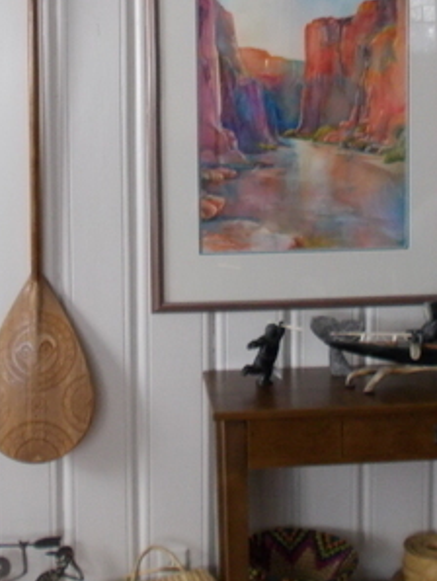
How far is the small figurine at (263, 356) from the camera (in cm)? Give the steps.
Endpoints: (282, 321), (264, 384)
Actual size: about 15.0 cm
Size in pixels = sqrt((282 - 264)^2 + (384 - 321)^2) = 66 px
Focal length: about 1120 px
Depth = focal length * actual size / size in pixels = 1120 * 15.0 / 66 = 254.5 cm
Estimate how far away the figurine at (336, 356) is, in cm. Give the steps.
Endpoints: (337, 314), (337, 375)
Actual size: about 14.5 cm
Size in pixels = 375 - 314 = 61 px
Depth = focal length * actual size / size in pixels = 1120 * 14.5 / 61 = 266.2 cm
